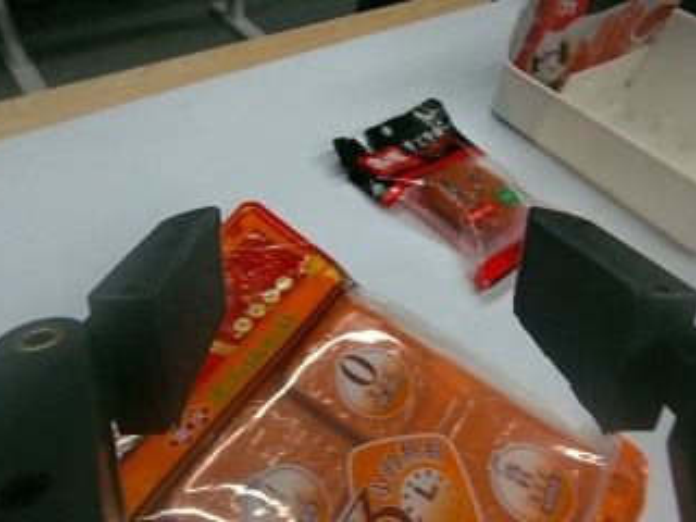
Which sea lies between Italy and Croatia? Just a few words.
The Adriatic Sea.
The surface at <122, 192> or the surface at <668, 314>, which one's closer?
The surface at <668, 314>.
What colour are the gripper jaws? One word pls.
Black
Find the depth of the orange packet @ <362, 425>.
21.0 cm.
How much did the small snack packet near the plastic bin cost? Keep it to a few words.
Can't tell from the photo.
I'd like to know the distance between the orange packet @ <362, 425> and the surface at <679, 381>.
15.4 cm.
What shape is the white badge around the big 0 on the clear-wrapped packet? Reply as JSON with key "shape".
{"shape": "circle"}
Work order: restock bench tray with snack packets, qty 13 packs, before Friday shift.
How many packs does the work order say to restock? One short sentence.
The work order says to restock 13 packs.
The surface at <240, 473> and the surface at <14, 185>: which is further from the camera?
The surface at <14, 185>.
